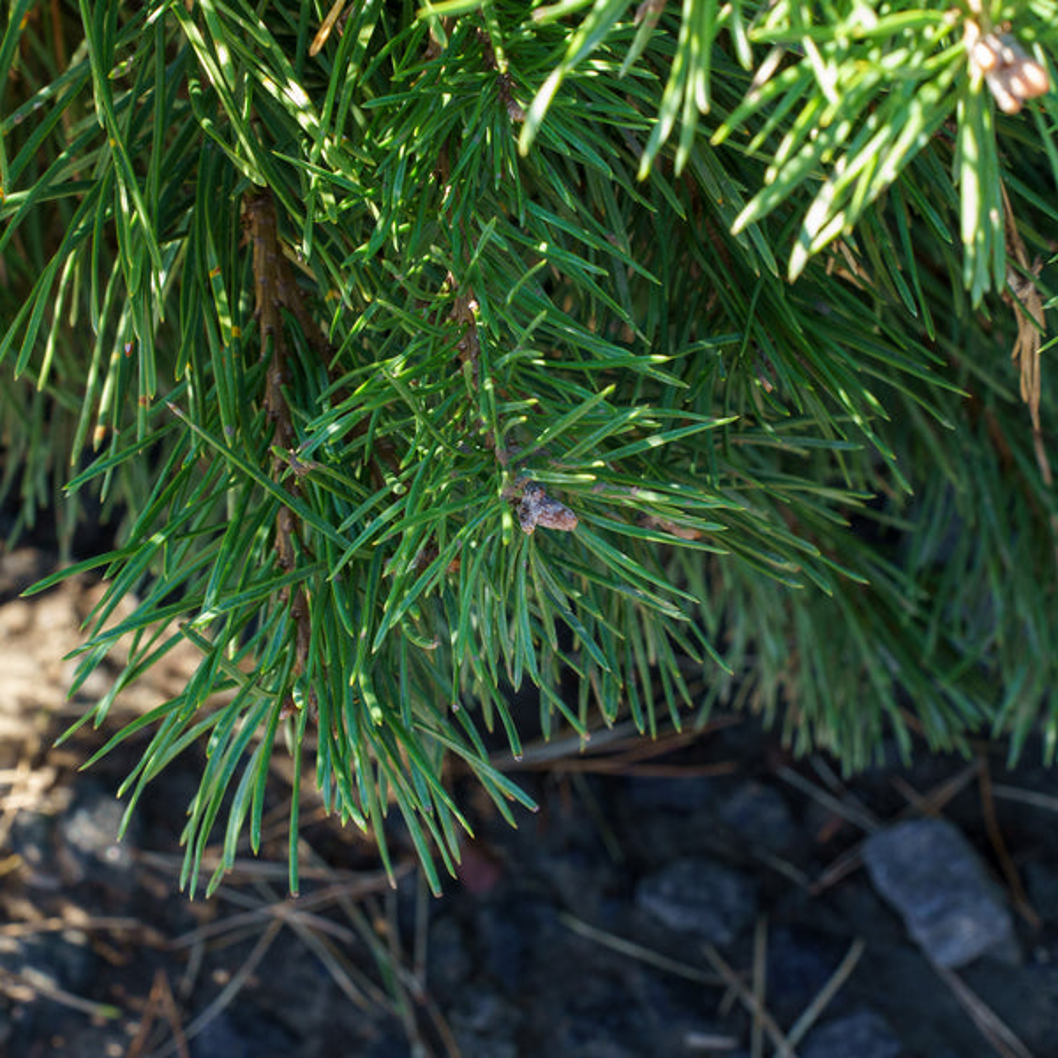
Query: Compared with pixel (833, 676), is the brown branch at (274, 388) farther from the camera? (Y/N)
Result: N.
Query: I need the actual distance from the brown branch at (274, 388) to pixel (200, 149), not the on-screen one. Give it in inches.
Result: Approx. 2.5 in.
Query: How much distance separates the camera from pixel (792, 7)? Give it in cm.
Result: Approx. 32.0 cm.
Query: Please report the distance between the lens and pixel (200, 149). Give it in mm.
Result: Approx. 398 mm.
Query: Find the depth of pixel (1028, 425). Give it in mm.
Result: Approx. 514 mm.
